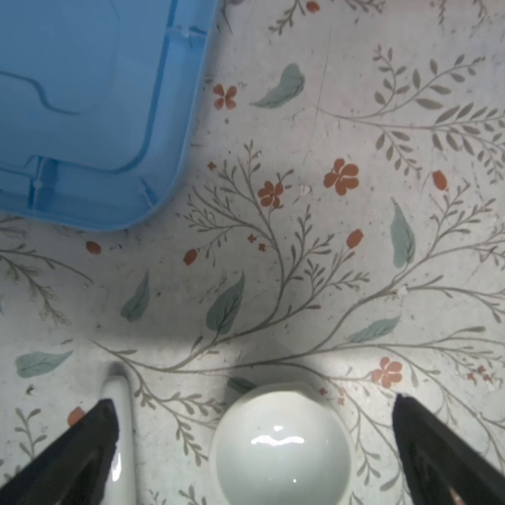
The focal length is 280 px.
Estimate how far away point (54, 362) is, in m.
0.148
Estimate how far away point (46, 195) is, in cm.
13.7
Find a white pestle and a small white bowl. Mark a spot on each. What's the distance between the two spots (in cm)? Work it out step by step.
White pestle: at (123, 394), depth ≈ 14.1 cm
Small white bowl: at (281, 447), depth ≈ 14.4 cm
Difference across the image ≈ 8.3 cm
Depth difference = 14.4 - 14.1 = 0.3 cm
Total distance = sqrt(difference across the image^2 + depth difference^2) = sqrt(8.3^2 + 0.3^2) = 8.3 cm
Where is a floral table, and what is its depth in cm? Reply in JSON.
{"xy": [420, 219], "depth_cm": 14.1}
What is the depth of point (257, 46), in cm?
13.8
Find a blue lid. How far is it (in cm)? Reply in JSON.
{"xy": [3, 110], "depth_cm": 13.5}
